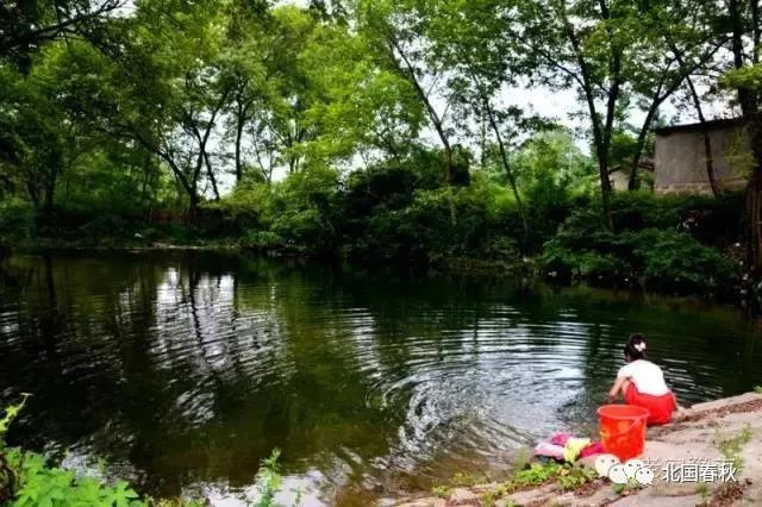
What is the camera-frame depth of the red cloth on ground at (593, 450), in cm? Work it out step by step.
Opposite edges: (577, 456), (605, 449)
Real size across the line of sight ≈ 28.3 cm
Apparent size = sqrt((605 - 577)^2 + (456 - 449)^2) = 29 px
Focal length ≈ 590 px
Depth = focal length * real size / apparent size = 590 * 28.3 / 29 = 575.8 cm
